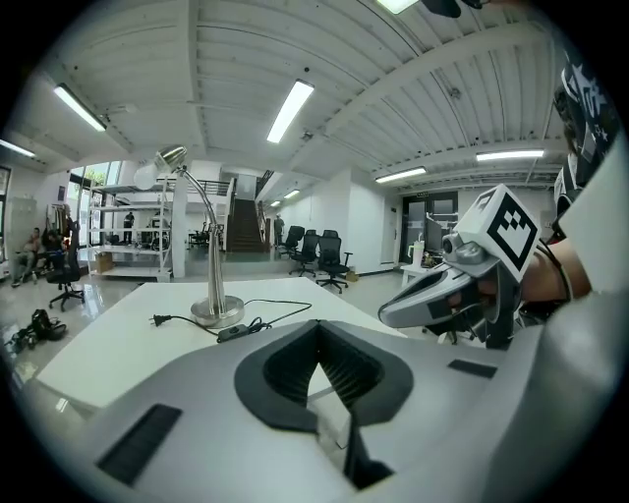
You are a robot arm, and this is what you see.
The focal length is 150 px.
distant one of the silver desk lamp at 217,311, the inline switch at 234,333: silver desk lamp
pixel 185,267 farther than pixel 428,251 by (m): 1.44
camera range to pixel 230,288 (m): 0.55
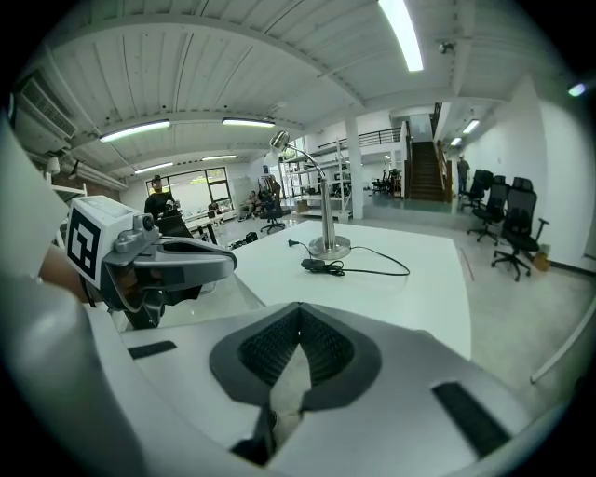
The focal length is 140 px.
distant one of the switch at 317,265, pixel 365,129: pixel 365,129
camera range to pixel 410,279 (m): 0.28
